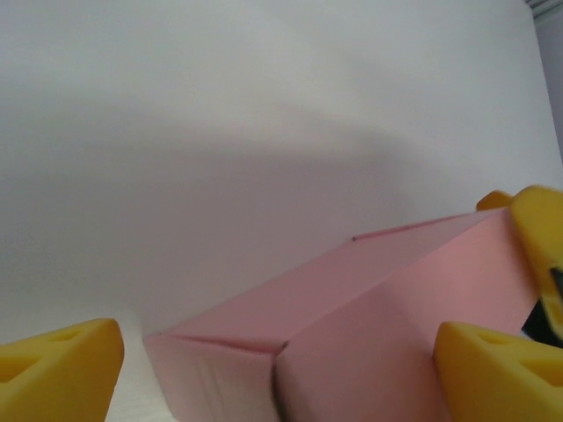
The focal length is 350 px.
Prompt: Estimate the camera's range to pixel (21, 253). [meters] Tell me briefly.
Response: 0.134 metres.

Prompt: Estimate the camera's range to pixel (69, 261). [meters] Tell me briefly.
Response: 0.143 metres.

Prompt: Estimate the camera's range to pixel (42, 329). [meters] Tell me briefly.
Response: 0.134 metres.

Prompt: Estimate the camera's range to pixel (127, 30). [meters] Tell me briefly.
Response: 0.174 metres.

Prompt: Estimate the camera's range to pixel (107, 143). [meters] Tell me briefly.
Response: 0.160 metres.

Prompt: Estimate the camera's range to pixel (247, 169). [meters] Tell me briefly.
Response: 0.205 metres.

